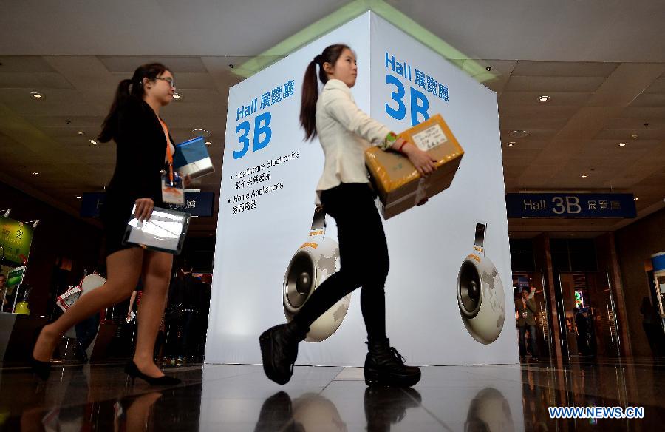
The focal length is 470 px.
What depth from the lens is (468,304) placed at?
3.53 m

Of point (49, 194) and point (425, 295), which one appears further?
point (49, 194)

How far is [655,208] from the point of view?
10.7m

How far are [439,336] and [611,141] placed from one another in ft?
18.6

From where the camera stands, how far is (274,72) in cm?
417

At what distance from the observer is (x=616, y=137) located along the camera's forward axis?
7098 millimetres

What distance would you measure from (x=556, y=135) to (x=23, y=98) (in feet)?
24.3

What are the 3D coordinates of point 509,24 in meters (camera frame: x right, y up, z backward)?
(1.64, 1.76, -4.30)

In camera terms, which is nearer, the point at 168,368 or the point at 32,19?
the point at 168,368

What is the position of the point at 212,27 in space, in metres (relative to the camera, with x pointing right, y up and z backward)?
(-1.14, 1.78, -4.41)

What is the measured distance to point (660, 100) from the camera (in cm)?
593

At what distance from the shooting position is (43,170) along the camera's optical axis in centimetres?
855

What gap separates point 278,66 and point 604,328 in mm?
12414

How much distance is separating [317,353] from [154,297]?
1.58 meters

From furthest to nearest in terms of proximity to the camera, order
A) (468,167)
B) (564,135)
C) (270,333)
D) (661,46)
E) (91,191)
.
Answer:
(91,191)
(564,135)
(661,46)
(468,167)
(270,333)

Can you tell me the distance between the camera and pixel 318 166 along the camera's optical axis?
3.49 m

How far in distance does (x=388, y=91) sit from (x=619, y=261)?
11.9m

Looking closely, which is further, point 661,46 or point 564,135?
point 564,135

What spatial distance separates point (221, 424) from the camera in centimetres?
86

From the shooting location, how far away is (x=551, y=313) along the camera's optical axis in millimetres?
12336

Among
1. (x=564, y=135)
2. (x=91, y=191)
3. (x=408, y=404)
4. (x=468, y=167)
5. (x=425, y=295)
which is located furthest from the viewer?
(x=91, y=191)

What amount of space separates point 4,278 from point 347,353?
4.56 meters

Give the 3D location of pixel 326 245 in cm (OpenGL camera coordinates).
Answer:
(-4, -19, -299)
